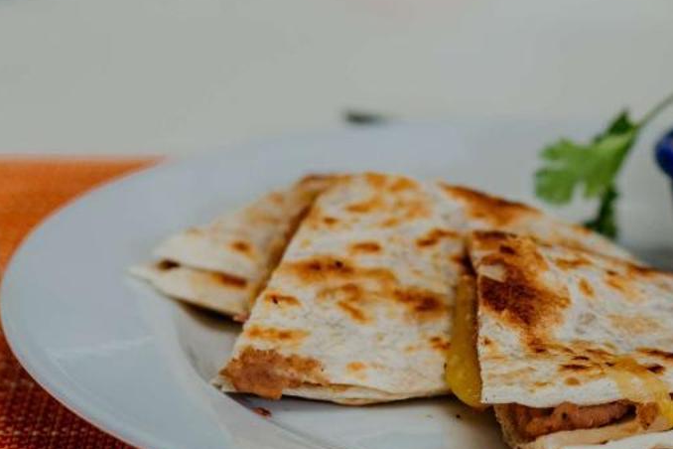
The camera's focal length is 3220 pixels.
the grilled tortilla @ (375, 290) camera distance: 31.1 in
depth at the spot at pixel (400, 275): 31.5 in
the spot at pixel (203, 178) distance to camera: 34.5 in
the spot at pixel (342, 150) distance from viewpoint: 35.7 in
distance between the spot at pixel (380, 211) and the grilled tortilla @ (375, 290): 1.6 in
